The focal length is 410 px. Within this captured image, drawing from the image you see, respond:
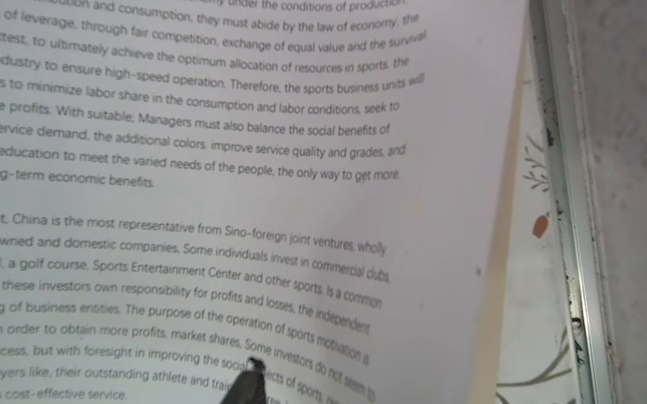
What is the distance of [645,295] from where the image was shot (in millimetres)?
196

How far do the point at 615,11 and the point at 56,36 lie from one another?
223 millimetres

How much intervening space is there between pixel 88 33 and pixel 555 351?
0.639 feet

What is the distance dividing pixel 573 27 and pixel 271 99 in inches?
6.72

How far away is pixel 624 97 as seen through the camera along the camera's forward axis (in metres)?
0.182

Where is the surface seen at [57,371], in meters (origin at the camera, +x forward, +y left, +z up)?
(0.131, 0.079, -0.047)

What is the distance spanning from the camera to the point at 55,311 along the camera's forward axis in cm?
12.9

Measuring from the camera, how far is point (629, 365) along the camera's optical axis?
0.216m

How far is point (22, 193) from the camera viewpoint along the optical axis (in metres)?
0.124

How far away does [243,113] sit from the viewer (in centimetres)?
12.8

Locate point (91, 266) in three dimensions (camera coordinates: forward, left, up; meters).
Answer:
(0.128, 0.069, -0.018)

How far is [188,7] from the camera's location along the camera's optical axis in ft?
0.404

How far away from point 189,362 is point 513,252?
0.393ft

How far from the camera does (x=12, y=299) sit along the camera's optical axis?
0.417 ft

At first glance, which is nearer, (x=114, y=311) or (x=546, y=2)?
(x=114, y=311)

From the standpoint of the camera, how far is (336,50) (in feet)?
0.422

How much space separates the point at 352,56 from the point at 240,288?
0.078m

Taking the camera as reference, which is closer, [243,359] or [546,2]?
[243,359]

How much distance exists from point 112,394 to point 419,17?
14.9cm

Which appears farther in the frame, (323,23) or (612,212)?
(612,212)

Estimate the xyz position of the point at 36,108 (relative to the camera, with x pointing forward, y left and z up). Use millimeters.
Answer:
(121, 83, 26)
